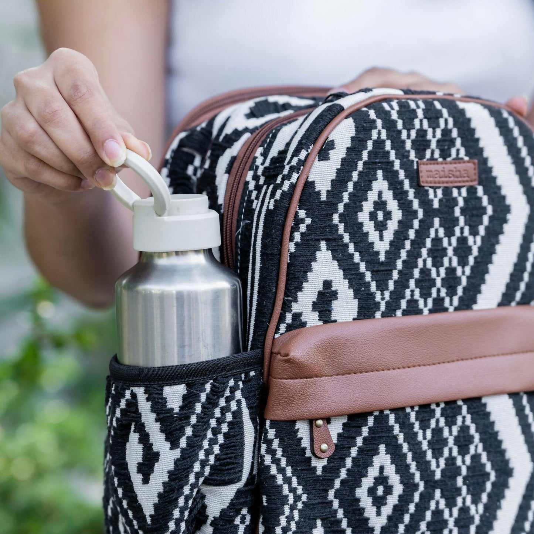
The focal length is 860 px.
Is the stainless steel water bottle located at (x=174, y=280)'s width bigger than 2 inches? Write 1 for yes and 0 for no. 1
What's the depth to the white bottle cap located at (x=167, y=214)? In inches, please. 19.4 inches
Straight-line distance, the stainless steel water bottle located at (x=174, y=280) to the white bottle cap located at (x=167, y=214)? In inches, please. 1.5 inches
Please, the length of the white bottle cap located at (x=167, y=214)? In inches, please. 2.7 inches
